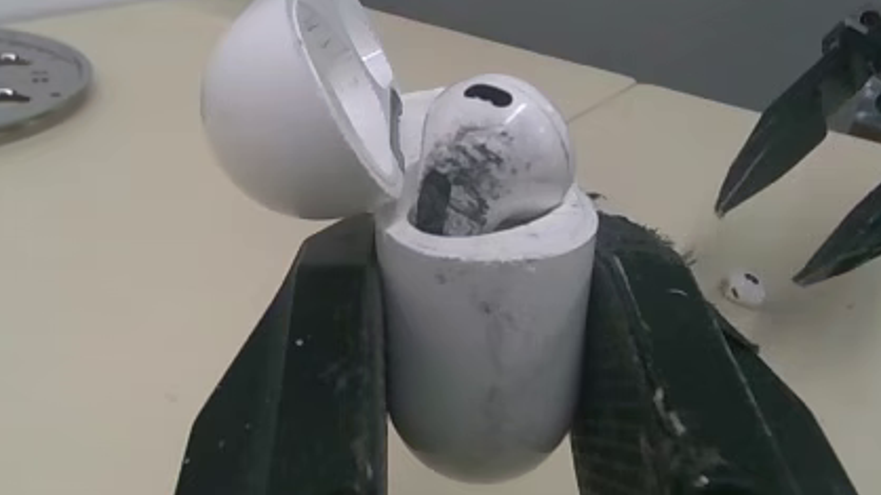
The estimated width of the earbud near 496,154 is 1.4 centimetres.
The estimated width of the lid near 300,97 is 1.9 centimetres.
